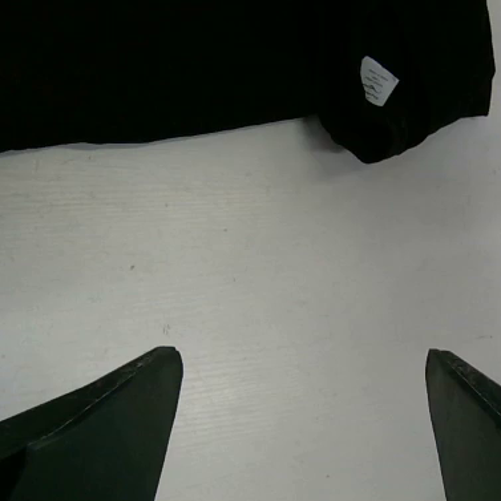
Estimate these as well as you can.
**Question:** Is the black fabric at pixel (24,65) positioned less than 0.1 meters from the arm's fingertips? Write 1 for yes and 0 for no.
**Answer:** 0

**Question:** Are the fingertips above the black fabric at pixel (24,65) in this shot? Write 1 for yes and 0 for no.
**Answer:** 0

